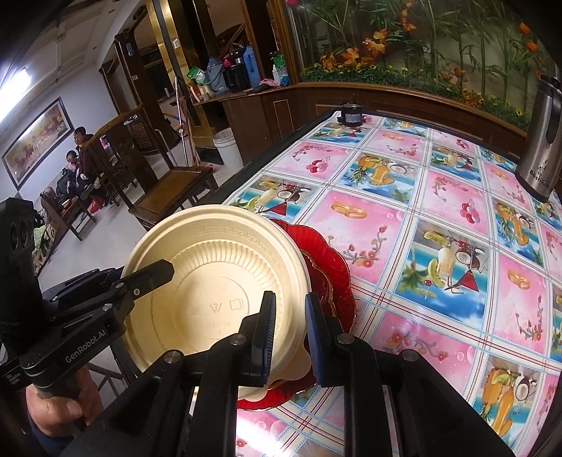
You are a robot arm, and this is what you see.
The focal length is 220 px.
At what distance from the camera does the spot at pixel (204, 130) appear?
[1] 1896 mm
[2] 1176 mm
1

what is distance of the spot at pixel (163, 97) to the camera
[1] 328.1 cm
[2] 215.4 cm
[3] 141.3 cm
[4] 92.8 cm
1

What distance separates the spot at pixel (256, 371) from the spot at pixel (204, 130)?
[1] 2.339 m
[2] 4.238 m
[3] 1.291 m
1

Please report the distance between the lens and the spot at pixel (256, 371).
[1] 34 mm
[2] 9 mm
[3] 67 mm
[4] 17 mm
3

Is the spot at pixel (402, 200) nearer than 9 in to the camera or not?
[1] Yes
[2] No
2

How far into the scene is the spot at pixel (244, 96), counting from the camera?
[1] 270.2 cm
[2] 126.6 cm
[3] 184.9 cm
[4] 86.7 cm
2

